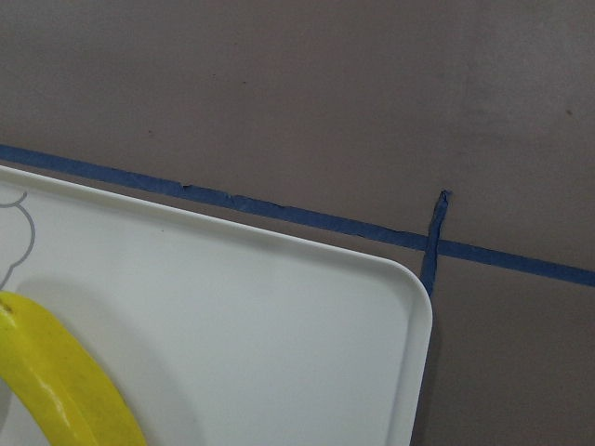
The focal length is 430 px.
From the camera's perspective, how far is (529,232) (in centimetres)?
28.1

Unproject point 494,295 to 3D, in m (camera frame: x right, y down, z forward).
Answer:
(0.124, 0.045, 0.274)

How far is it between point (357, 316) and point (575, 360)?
0.461ft

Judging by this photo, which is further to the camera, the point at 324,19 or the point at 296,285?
the point at 324,19

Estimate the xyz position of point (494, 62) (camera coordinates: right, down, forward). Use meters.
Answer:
(0.135, -0.113, 0.298)

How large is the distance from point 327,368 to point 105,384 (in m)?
0.128

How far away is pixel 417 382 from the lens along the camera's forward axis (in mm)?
258

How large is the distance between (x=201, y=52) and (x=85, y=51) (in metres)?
0.077

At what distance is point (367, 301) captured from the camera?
269 mm

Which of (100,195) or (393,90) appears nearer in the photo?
(100,195)

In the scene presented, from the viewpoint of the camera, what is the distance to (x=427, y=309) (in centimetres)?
26.1

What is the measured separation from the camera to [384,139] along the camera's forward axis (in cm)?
28.7

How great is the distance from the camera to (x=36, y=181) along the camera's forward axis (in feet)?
0.887

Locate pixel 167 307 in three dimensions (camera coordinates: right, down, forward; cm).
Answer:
(-8.0, 5.0, 26.6)

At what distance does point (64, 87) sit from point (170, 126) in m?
0.076

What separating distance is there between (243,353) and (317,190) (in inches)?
4.40

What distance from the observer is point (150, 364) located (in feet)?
0.855

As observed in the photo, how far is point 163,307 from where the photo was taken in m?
0.266

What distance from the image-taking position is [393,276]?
0.879 ft

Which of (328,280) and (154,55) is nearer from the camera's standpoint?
(328,280)

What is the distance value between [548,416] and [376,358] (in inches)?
4.42
